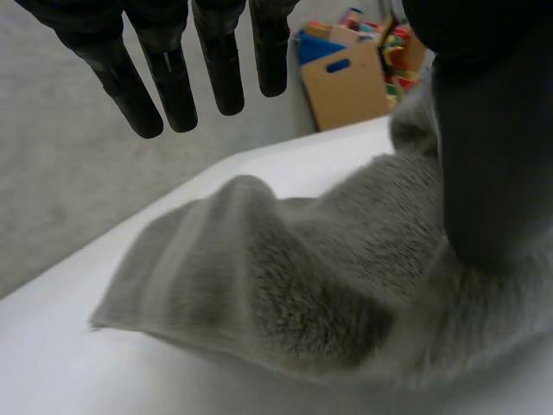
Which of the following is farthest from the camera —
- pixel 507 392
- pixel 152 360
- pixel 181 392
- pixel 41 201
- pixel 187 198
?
pixel 187 198

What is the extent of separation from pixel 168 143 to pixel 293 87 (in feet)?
2.14

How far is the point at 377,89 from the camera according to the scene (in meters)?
1.28

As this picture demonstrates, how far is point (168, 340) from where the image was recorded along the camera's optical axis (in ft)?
0.80

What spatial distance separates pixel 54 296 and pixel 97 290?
3.27 inches

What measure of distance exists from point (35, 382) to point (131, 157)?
51.0 centimetres

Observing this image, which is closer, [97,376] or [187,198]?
[97,376]

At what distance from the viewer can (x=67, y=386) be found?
0.24 m

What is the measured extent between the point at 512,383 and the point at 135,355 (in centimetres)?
22.6

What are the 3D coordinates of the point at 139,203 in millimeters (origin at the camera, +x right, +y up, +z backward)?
(-284, 14, -698)

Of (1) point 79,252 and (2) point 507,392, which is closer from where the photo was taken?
(2) point 507,392

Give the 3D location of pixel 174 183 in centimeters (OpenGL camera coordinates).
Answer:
(-23.6, 6.1, -77.4)

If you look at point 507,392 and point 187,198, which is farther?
point 187,198

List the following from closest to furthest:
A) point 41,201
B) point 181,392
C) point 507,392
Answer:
point 507,392 < point 181,392 < point 41,201

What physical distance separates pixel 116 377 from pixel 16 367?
0.439 feet

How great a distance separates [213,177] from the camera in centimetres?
73.2

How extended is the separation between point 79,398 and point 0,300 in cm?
38.7

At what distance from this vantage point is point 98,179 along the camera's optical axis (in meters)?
0.64

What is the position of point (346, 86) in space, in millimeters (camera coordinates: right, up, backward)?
(263, 476, -1295)

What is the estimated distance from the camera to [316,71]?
1.30 m

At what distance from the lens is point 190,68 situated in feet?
2.78

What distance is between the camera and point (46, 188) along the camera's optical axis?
56.1cm

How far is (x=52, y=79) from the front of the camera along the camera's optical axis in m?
0.58
